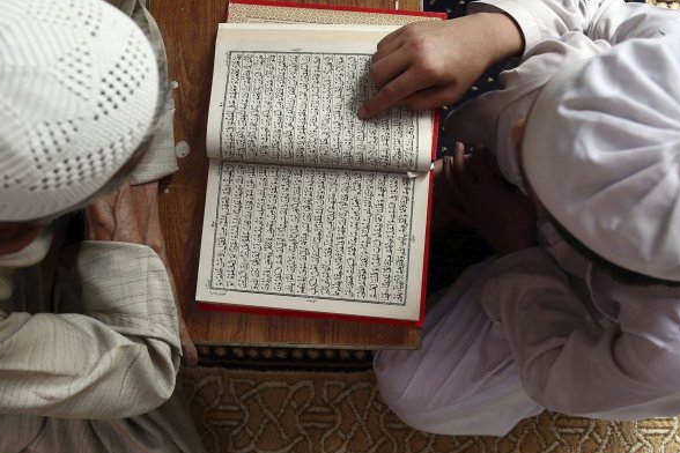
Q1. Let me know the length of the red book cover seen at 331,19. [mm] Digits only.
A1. 332

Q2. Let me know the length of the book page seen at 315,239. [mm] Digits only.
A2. 223

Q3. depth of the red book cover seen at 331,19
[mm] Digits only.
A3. 953

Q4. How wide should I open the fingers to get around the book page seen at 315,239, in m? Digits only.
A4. 0.142

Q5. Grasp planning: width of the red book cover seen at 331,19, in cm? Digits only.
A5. 23.6

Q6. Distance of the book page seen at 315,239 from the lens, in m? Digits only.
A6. 0.932

